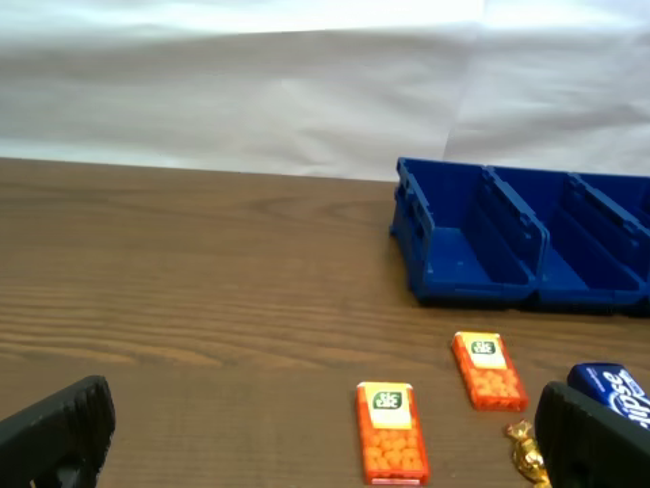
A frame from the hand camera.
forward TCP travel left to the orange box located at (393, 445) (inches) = 4.5
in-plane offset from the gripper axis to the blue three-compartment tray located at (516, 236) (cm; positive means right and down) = [16.2, 9.6]
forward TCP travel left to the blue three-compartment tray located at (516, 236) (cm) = 29.7
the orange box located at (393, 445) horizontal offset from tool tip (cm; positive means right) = 3.9
